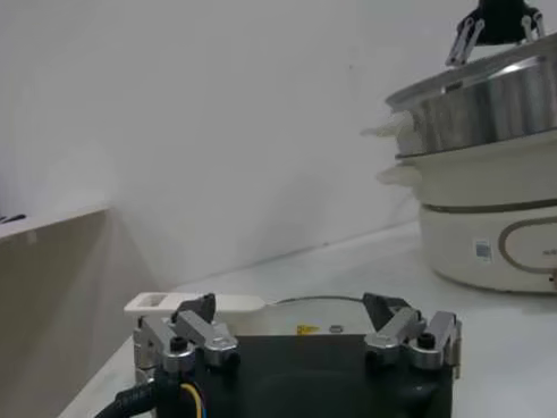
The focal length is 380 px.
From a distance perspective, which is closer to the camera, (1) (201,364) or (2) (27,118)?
(1) (201,364)

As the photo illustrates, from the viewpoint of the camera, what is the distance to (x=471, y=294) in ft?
1.25

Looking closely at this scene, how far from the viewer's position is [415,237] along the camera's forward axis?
633mm

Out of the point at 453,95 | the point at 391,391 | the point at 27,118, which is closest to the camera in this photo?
the point at 391,391

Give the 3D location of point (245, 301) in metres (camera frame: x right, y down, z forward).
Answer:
(-0.033, 0.092, 0.370)

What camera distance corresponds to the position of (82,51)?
0.75 m

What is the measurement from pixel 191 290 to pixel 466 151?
0.55m

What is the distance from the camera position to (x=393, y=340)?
159 mm

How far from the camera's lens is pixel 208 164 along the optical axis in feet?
2.49

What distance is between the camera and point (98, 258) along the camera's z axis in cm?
80.0

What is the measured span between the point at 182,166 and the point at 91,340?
1.472 feet

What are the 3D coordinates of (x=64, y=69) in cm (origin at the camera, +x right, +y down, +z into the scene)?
(-44.1, -28.5, 75.6)

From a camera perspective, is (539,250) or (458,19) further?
(458,19)

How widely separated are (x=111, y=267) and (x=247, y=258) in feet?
0.99

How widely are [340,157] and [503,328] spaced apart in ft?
1.56

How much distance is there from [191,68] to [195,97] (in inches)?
2.17

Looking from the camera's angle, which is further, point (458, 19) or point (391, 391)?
point (458, 19)

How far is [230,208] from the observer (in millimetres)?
766

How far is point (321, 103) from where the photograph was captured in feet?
2.39

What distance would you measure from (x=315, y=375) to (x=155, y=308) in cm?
24.8

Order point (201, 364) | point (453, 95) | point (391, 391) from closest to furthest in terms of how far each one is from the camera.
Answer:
point (391, 391) → point (201, 364) → point (453, 95)

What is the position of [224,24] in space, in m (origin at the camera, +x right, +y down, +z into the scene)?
(-0.106, -0.355, 0.722)

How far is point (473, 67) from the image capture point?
32.6cm
